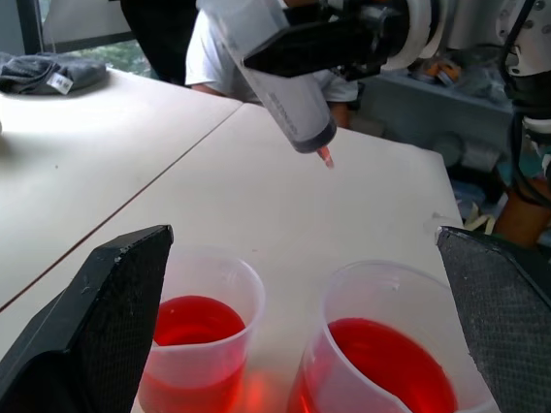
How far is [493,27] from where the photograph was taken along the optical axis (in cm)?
26.3

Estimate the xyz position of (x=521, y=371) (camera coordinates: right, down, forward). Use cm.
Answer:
(4.4, 3.0, 6.8)

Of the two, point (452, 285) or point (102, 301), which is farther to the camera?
point (452, 285)

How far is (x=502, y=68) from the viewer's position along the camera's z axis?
0.912ft

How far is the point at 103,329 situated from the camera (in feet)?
0.208

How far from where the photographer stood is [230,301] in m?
0.252

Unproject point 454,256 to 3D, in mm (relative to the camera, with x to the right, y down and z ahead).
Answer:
(43, 12, 93)

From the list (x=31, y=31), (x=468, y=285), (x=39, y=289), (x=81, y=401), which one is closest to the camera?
(x=81, y=401)

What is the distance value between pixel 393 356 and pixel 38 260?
29.0 centimetres

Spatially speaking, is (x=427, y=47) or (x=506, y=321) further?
(x=427, y=47)

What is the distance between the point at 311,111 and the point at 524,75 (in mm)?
151

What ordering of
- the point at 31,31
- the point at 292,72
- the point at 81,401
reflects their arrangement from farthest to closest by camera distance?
1. the point at 31,31
2. the point at 292,72
3. the point at 81,401

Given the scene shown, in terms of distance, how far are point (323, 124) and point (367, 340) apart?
0.151 metres

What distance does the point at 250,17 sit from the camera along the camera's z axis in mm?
222

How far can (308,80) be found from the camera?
0.259 m

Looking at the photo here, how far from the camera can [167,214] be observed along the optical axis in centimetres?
39.7

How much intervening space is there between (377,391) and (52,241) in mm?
305

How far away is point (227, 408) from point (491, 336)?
200mm

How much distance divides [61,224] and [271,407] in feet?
0.852

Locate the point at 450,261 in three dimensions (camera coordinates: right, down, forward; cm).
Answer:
(4.3, 1.4, 9.5)

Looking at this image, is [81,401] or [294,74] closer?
[81,401]

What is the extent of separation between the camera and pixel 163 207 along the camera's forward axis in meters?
0.407

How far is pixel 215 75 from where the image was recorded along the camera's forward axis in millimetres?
975
